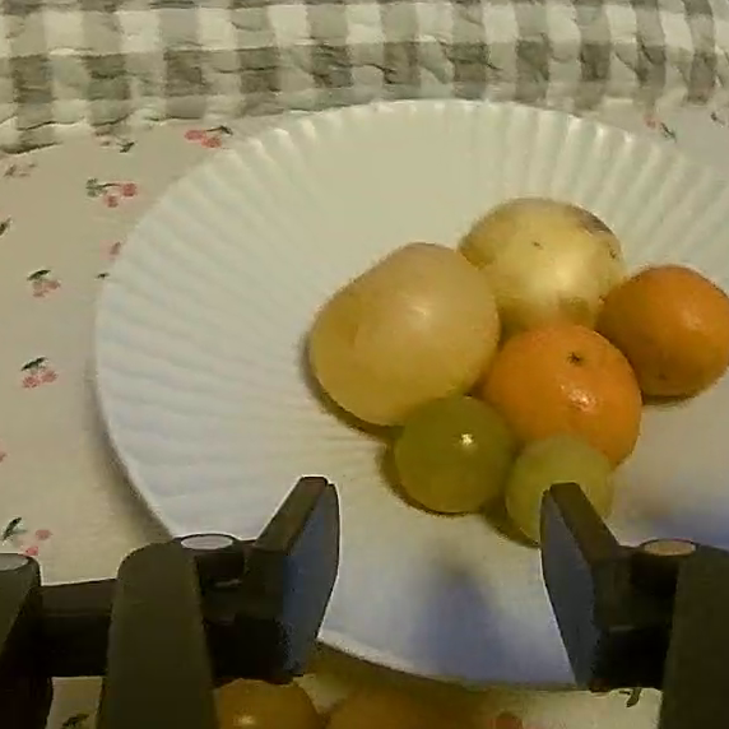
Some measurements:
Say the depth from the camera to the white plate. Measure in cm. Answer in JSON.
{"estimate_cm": 26.1}
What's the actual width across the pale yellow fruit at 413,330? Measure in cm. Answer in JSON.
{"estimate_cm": 5.0}
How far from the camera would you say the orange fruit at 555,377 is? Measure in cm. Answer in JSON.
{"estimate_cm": 23.2}
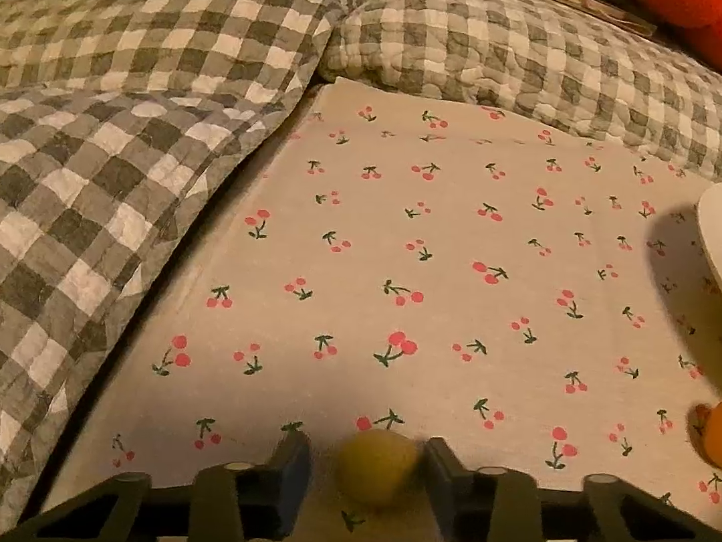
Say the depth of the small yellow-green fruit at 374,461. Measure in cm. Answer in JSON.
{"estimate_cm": 14.7}
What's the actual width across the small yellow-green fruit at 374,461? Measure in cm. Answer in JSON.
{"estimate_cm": 2.5}
